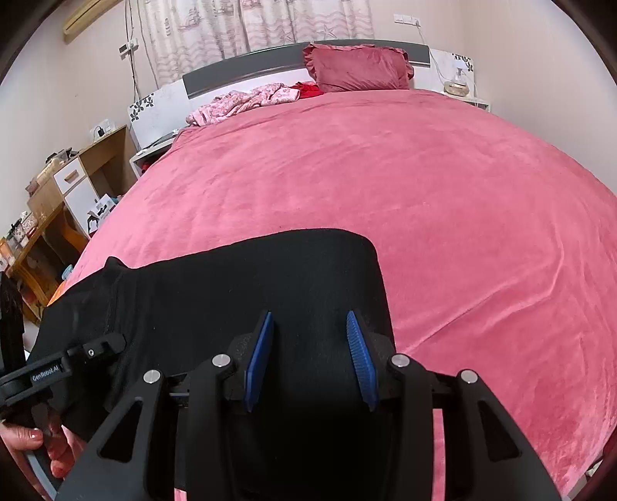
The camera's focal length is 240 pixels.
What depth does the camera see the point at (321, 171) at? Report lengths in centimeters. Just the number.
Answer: 37
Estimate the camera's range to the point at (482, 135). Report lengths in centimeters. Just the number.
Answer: 47
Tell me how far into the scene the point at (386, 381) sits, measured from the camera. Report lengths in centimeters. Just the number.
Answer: 7
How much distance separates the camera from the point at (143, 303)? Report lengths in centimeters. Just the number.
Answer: 18
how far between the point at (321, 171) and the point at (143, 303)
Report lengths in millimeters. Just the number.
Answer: 315
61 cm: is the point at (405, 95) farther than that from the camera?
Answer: yes
